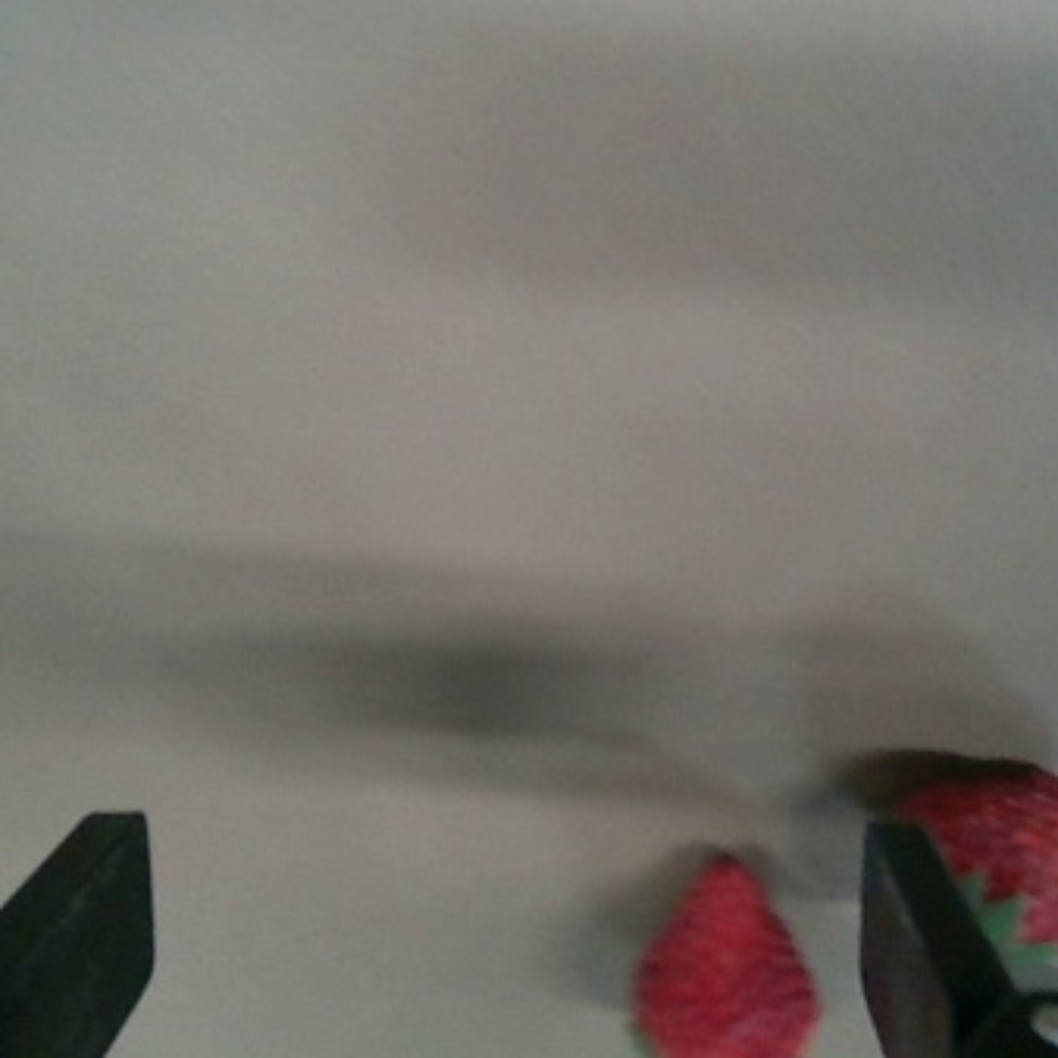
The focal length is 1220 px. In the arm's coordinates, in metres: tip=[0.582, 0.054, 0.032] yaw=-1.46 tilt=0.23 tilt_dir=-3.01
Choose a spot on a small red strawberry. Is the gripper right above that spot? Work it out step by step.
Small red strawberry: at (727, 1009)
Going straight down, the gripper lands at: (528, 702)
Offset right in the picture ≈ 0.031 m
Offset up in the picture ≈ -0.046 m
Picture right, in the arm's axes = (cos(yaw), sin(yaw)) = (cos(-1.46), sin(-1.46)) = (0.111, -0.994)
Picture up, in the arm's axes = (-sin(yaw), cos(yaw)) = (0.994, 0.111)
Move = offset right × picture right + offset up × picture up = 0.031 × (0.111, -0.994) + (-0.046) × (0.994, 0.111) = (-0.042, -0.036) m
Goal = tip + move = (0.582, 0.054) + (-0.042, -0.036) = (0.540, 0.018) m
Distance to move = √((-0.042)² + (-0.036)²) = 0.055 m
Lined up (within 0.02 m)? 0.055 ≥ 0.02, so no
